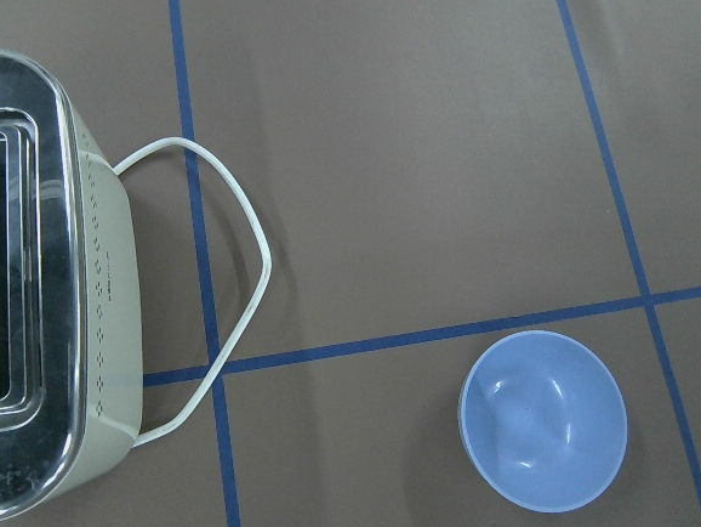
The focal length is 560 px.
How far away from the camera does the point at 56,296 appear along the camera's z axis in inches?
11.43

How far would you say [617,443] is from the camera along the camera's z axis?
456mm

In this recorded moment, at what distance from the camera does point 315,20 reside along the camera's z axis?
0.55 metres

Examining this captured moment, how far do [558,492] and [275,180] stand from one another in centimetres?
35.2

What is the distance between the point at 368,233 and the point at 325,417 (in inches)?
6.47

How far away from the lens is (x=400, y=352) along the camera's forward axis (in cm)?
49.1

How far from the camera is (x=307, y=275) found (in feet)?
1.62

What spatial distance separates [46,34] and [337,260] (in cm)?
33.5

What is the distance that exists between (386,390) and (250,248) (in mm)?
170

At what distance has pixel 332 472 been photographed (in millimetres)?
459

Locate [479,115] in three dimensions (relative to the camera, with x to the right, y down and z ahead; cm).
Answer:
(12.6, -14.4, 55.4)

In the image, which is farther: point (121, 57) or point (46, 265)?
point (121, 57)

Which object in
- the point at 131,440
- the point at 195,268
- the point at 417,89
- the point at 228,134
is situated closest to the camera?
the point at 131,440

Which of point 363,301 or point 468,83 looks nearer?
point 363,301

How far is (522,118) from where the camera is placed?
561 millimetres

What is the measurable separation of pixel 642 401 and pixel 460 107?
0.32 meters

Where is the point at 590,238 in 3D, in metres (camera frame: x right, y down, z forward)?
(0.229, -0.024, 0.543)

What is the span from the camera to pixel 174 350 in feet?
1.51

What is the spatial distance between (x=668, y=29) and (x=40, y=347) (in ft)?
2.20

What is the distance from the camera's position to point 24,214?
0.977ft

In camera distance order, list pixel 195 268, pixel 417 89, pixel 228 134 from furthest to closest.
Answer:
1. pixel 417 89
2. pixel 228 134
3. pixel 195 268

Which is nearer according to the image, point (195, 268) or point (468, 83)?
point (195, 268)

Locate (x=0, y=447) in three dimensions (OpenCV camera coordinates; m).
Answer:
(-0.169, 0.089, 0.268)
